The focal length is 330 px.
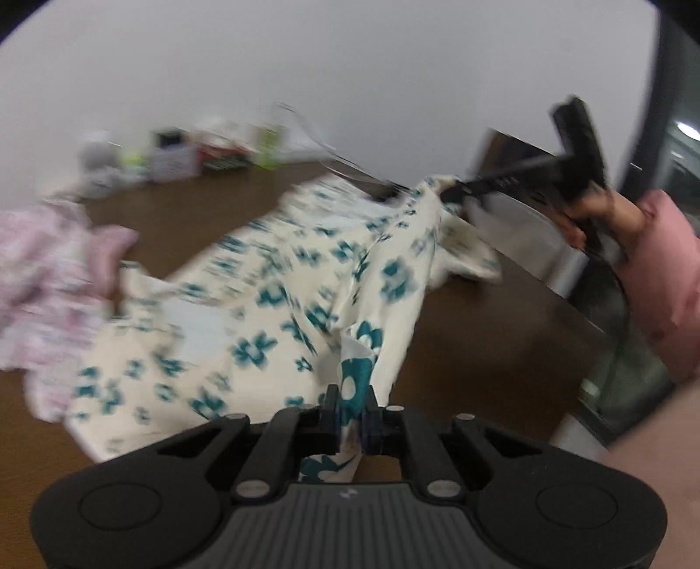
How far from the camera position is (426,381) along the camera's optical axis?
26.7 centimetres

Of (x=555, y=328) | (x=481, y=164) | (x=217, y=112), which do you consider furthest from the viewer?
(x=481, y=164)

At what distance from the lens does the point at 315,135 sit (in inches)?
29.91

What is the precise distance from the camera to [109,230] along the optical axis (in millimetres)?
335

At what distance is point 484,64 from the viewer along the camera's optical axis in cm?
86.9

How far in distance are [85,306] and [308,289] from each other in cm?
22.0

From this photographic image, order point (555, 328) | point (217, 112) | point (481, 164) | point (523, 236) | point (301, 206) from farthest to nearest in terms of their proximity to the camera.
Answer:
1. point (481, 164)
2. point (523, 236)
3. point (217, 112)
4. point (301, 206)
5. point (555, 328)

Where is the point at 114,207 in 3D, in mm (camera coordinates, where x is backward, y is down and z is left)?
(-424, -181, 399)

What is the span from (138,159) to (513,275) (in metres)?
0.726

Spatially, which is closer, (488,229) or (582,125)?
(582,125)

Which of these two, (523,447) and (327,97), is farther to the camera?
(327,97)

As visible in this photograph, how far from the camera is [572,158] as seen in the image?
23.7 cm

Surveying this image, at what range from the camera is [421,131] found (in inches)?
37.08

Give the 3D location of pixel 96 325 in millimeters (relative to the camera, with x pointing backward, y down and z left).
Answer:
(-215, 10, 216)

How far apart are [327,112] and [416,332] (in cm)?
69.7

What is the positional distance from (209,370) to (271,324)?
70mm

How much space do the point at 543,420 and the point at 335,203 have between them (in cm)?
40.0

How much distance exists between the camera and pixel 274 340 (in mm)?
263

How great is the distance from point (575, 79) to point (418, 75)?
56.3cm

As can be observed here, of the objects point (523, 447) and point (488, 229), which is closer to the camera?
point (523, 447)

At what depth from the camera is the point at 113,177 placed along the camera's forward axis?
47.7 cm

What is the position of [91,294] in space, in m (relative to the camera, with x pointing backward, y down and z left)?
(-0.254, -0.020, 0.263)

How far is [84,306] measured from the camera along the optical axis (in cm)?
22.2
